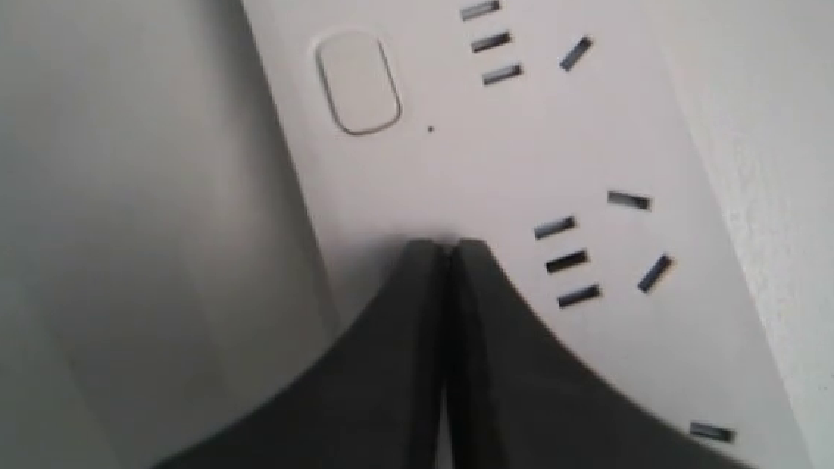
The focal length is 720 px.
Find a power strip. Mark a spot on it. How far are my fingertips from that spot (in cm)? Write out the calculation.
Where the fingertips would meet: pixel (447, 335), depth ≈ 12.0 cm
Power strip: pixel (467, 75), depth ≈ 12.8 cm
Forward = object depth − fingertip depth = 12.8 − 12.0 = 0.8 cm
Right of the fingertips ≈ 0.4 cm
Down from the fingertips ≈ -4.4 cm
Total distance = √(forward² + right² + down²) = √(0.8² + 0.4² + (-4.4)²) = 4.5 cm
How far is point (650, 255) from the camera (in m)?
0.127
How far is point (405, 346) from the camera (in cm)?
8.3
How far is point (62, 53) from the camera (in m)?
0.133
